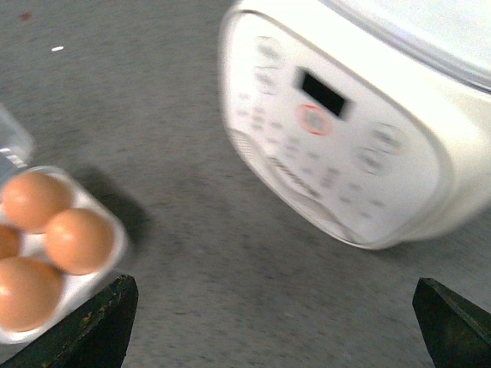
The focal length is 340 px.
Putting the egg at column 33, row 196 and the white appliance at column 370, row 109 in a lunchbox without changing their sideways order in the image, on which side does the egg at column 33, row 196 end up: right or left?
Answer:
left
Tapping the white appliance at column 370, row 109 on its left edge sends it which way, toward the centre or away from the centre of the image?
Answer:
away from the centre
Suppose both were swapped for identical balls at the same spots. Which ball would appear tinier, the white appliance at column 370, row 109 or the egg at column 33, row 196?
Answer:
the egg
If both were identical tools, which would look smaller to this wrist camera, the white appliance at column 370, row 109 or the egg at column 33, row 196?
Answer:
the egg
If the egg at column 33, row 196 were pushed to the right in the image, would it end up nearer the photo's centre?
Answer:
yes
